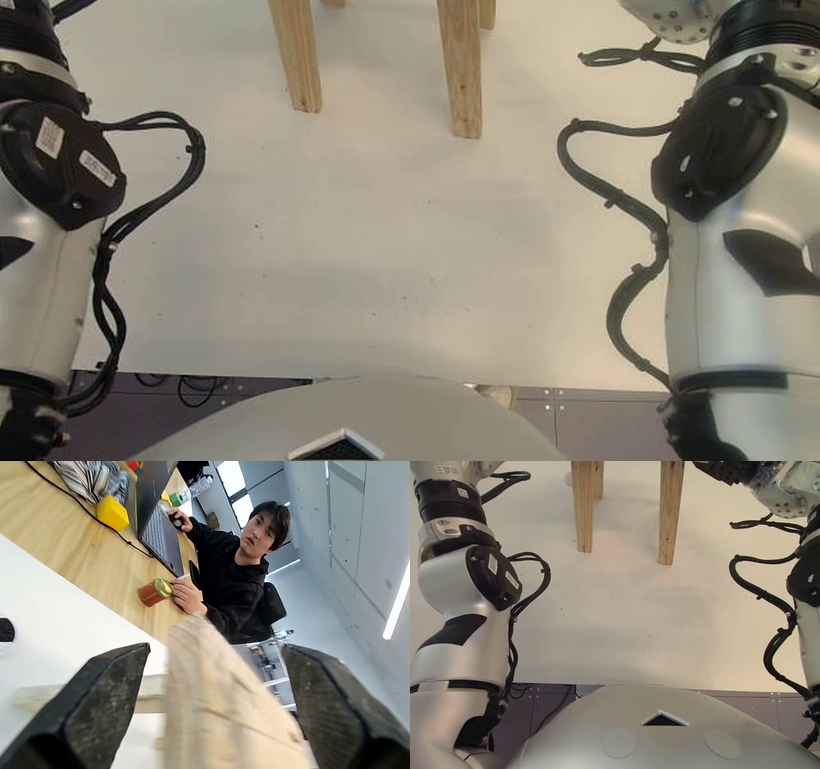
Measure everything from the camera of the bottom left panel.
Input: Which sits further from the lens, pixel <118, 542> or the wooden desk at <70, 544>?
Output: Pixel <118, 542>.
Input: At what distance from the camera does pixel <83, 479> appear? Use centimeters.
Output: 40 centimeters.
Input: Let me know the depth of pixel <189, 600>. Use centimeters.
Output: 62 centimeters.
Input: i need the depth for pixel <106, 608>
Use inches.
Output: 14 inches.
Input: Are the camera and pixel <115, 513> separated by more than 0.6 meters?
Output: No.
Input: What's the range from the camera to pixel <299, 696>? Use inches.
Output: 3 inches.
